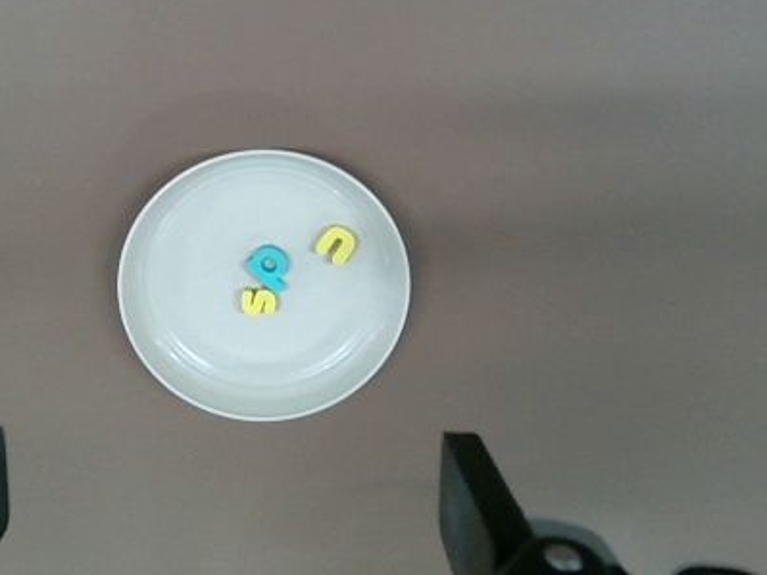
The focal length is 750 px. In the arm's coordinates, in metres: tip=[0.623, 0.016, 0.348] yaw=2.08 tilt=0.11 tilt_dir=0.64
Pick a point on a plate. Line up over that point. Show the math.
Plate: pixel (277, 366)
Going straight down, the gripper lands at: (250, 156)
Error right in the image ~ 0.016 m
Error up in the image ~ -0.159 m
Image right, in the arm's axes = (cos(yaw), sin(yaw)) = (cos(2.08), sin(2.08)) = (-0.487, 0.873)
Image up, in the arm's axes = (-sin(yaw), cos(yaw)) = (-0.873, -0.487)
Move = error right * image right + error up * image up = 0.016 * (-0.487, 0.873) + (-0.159) * (-0.873, -0.487) = (0.131, 0.091) m
New position = tip + move = (0.623, 0.016) + (0.131, 0.091) = (0.754, 0.107) m
Length of the move = sqrt(0.131**2 + 0.091**2) = 0.160 m
Lined up before the move (within 0.02 m)? 0.160 >= 0.02, so no
